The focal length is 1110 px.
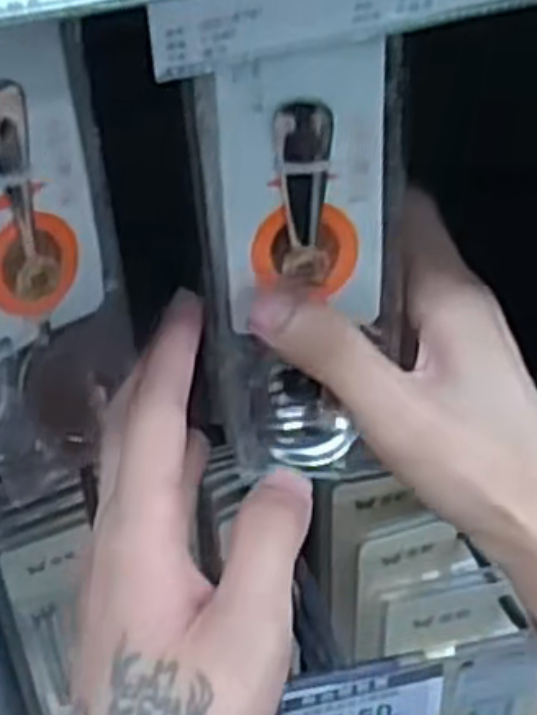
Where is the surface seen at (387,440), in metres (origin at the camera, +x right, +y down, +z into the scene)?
(0.037, 0.026, 0.345)

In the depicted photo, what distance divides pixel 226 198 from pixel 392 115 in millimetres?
56

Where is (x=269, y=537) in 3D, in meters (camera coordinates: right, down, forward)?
(0.000, 0.052, 0.315)

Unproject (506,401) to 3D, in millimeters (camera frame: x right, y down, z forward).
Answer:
(78, 15, 363)

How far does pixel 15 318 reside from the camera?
35.9cm

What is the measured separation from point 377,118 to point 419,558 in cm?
25.4

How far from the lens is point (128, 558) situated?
308 millimetres

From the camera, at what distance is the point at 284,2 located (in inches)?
9.82

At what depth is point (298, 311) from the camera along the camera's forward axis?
352 millimetres

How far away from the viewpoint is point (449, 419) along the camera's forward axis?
346 mm

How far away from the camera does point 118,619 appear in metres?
0.305

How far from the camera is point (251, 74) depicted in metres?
0.325

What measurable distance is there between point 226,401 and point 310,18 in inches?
6.82

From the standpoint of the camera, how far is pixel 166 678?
0.298 meters

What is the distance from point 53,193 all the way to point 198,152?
0.158 feet

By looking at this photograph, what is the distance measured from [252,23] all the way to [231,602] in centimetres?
15.2

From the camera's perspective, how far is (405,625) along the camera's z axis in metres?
0.491
